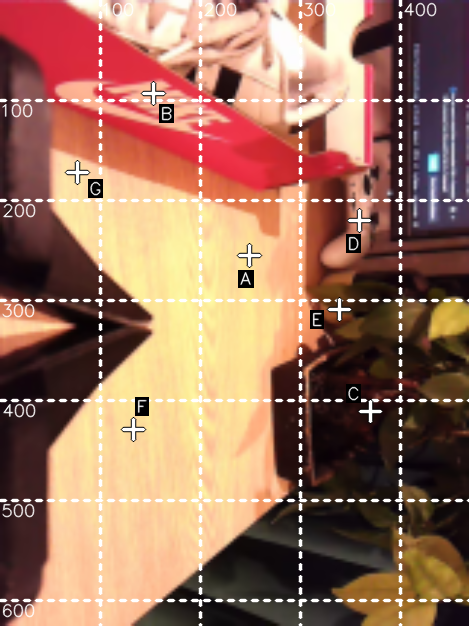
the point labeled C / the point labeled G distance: 37.3 cm
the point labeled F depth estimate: 30.3 cm
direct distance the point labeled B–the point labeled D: 37.7 cm
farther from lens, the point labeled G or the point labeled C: The point labeled C
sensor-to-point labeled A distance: 42.4 cm
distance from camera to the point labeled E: 51.2 cm
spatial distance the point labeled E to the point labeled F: 29.6 cm
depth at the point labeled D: 55.4 cm
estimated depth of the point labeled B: 23.3 cm
